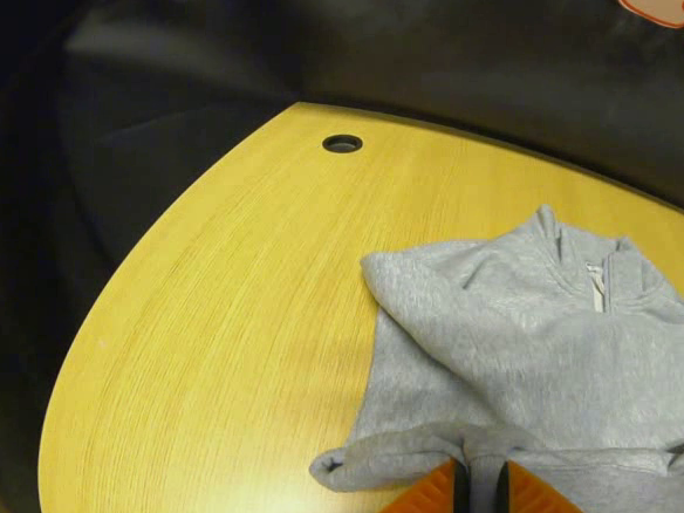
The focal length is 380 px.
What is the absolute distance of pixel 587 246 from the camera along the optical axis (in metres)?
0.34

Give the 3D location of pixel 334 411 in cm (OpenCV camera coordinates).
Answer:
(-1.2, 11.8, 24.0)

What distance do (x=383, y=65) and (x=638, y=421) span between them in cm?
50.3

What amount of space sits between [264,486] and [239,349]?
116mm

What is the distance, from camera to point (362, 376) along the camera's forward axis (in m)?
0.26

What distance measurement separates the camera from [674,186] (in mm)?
386

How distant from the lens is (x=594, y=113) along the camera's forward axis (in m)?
0.36

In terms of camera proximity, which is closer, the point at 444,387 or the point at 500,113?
the point at 444,387

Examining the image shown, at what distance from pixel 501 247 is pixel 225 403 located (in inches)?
11.14

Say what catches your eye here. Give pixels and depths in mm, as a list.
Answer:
- yellow wooden table (230, 354): 275 mm
- grey zip-neck sweatshirt (558, 354): 232 mm

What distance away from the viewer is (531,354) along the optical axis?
23.1cm

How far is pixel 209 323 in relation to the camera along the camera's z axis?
11.67 inches

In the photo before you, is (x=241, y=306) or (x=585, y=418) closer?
(x=585, y=418)

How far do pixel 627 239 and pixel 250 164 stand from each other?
479 millimetres

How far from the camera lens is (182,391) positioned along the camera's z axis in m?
0.25

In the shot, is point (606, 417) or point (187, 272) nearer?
point (606, 417)

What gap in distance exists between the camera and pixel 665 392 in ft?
0.64

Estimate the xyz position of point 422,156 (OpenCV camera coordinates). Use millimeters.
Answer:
(99, -155, 487)
